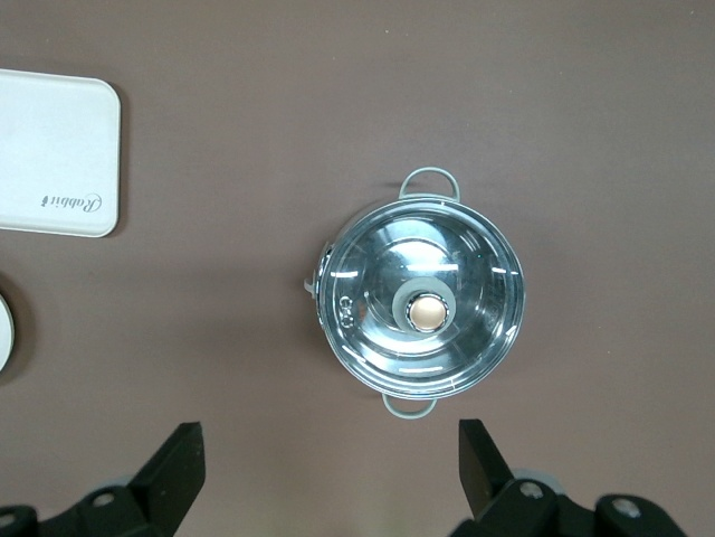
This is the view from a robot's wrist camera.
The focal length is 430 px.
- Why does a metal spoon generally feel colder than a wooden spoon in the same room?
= Metal conducts heat away from the hand faster than wood does.
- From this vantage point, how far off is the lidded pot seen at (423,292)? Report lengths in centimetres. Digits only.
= 47.1
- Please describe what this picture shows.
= The picture shows a pot with a clear lid on a plain brownish surface, with a white rounded-corner object and part of another white object at the left, and two black gripper parts at the bottom.
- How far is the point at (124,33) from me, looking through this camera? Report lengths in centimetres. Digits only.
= 58.4
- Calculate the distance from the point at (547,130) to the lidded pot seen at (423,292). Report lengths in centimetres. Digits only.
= 31.3
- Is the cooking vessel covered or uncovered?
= It is covered with a transparent lid.
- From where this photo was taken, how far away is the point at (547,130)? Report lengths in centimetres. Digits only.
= 59.3
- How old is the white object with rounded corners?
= Its age cannot be determined from the photo.
